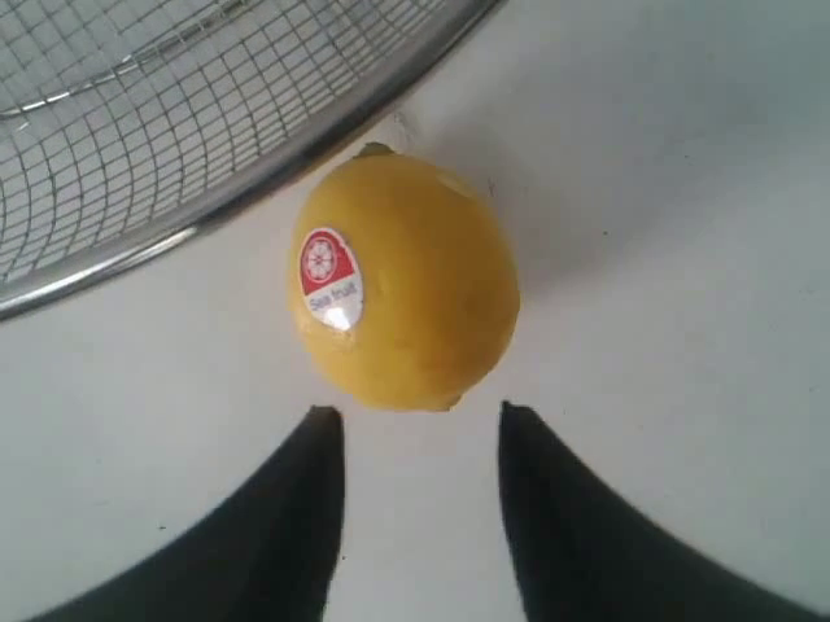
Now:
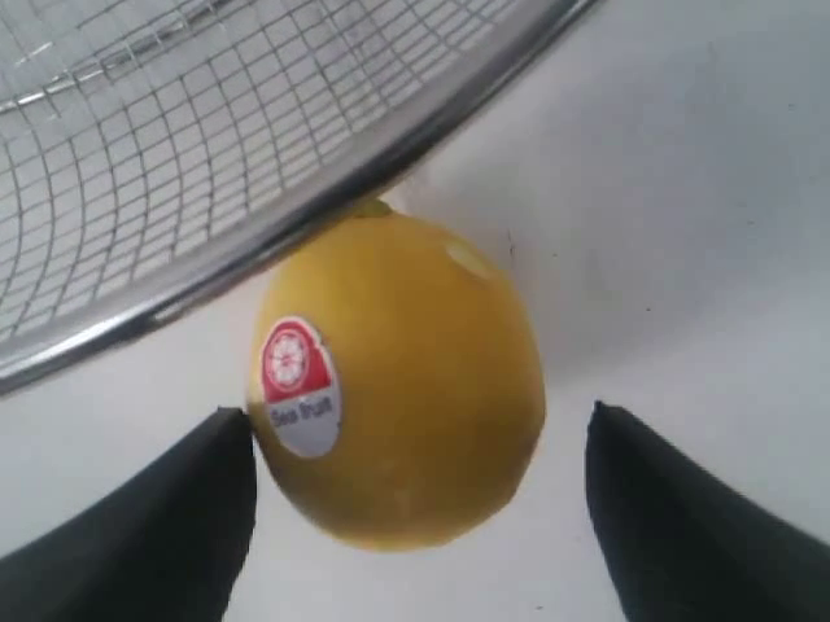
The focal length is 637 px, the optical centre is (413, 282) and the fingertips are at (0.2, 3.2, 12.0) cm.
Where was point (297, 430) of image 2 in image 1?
[330, 310]
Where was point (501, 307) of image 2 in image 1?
[481, 215]
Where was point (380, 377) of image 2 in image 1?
[391, 265]
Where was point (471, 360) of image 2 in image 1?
[459, 253]
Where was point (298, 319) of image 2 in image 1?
[327, 228]
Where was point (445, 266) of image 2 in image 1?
[436, 188]
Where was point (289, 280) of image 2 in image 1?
[317, 201]
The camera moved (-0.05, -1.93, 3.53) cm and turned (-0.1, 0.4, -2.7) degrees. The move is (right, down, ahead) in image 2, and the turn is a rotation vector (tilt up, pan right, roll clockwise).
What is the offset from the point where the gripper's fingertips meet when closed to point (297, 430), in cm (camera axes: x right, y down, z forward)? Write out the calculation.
In image 1: (330, 310)
Lens distortion: small
Without the rotation = (330, 310) rotated by (0.1, -0.4, 2.7) degrees = (324, 305)
Disparity in y = 305 - 430 = -125 px
Pixels from centre = 305 - 282 = 23 px
Depth = (focal length * move down - pixels from centre * move ahead) / disparity = (637 * (-1.93) - 23 * 3.53) / (-125) = (-1229.41 - 81.19) / (-125) = -1310.6 / (-125) = 10.5 cm
Right of the camera = (x - centre x) * depth / focal length = (297 - 413) * 10.5 / 637 = -1.9 cm
Down from the camera = (y - centre y) * depth / focal length = (430 - 282) * 10.5 / 637 = 2.4 cm
From the fingertips = (right, down, depth) - fingertips = (-1.9, 2.4, 10.5) - (0.2, 3.2, 12.0) = (-2.1, -0.8, -1.5) cm
Would the fingertips close on that exact spot? maybe
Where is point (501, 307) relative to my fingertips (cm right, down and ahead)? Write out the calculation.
In image 1: (481, 215)
Lens distortion: small
Without the rotation = (481, 215) rotated by (0.1, -0.4, 2.7) degrees = (480, 217)
Disparity in y = 217 - 307 = -90 px
Pixels from centre = 217 - 282 = -65 px
Depth = (focal length * move down - pixels from centre * move ahead) / disparity = (637 * (-1.93) - (-65) * 3.53) / (-90) = (-1229.41 - (-229.45)) / (-90) = -999.96 / (-90) = 11.1 cm
Right of the camera = (x - centre x) * depth / focal length = (501 - 413) * 11.1 / 637 = 1.5 cm
Down from the camera = (y - centre y) * depth / focal length = (307 - 282) * 11.1 / 637 = 0.4 cm
From the fingertips = (right, down, depth) - fingertips = (1.5, 0.4, 11.1) - (0.2, 3.2, 12.0) = (1.3, -2.8, -0.9) cm
Would the fingertips close on that exact spot? no
